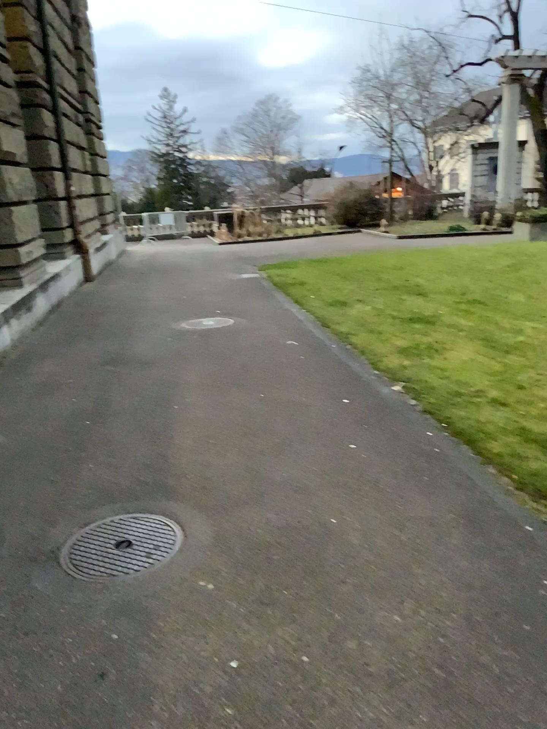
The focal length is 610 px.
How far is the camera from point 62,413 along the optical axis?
4.41 m

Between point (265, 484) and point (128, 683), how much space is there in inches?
55.8

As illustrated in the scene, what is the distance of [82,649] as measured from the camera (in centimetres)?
210

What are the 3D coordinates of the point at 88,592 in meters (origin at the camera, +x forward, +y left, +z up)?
(2.41, 0.73, -0.94)

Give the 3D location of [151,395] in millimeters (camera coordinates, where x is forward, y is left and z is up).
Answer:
(4727, 946, -307)

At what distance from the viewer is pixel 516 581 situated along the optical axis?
7.69 feet

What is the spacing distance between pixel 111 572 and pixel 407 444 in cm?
190

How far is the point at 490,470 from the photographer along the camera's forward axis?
3.27 m

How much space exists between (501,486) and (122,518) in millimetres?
1901

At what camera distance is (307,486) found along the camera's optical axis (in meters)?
3.18

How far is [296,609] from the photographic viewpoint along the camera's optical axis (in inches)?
88.5

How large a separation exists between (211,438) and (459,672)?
224 cm

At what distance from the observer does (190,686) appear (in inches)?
75.4

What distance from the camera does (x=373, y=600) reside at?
2.27m

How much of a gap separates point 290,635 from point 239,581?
38 centimetres

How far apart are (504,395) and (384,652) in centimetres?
268

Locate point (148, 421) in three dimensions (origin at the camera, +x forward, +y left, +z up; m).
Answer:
(4.20, 0.86, -0.45)

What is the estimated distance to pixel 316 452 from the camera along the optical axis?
3596mm

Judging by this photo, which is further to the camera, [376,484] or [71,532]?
[376,484]
